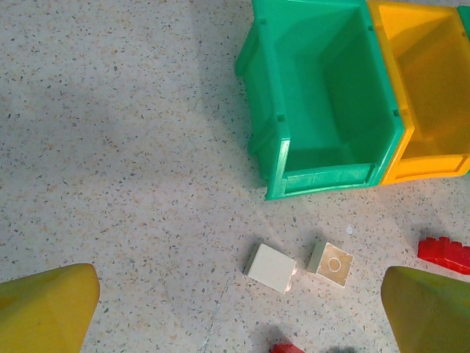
If you listed the objects in the order a Hebrew reader scans a line, which comes last, the one-stud cream lego @ (273, 268) or the red lego @ (444, 253)?
The one-stud cream lego
If this photo were rotated a quarter turn clockwise, which part would the red lego @ (444, 253) end up in, bottom or top?
Bottom
